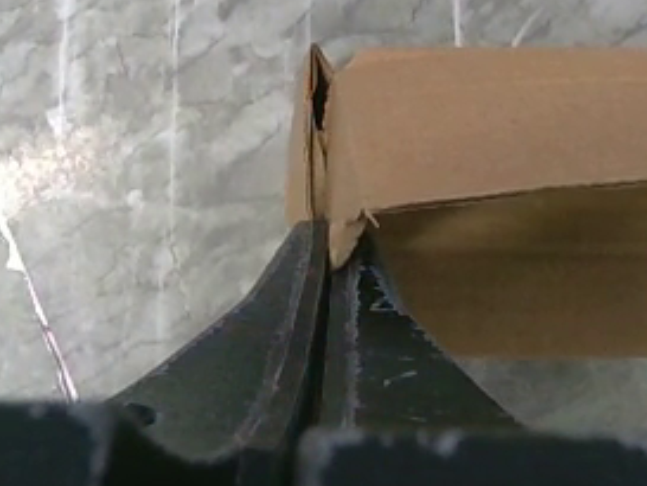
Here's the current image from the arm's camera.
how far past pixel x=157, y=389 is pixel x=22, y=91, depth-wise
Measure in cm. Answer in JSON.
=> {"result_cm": 15.6}
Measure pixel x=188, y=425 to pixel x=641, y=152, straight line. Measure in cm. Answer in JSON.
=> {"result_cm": 8.0}
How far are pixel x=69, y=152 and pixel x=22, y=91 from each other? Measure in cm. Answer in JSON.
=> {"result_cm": 2.0}
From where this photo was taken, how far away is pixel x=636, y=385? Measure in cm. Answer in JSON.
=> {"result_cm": 25.6}
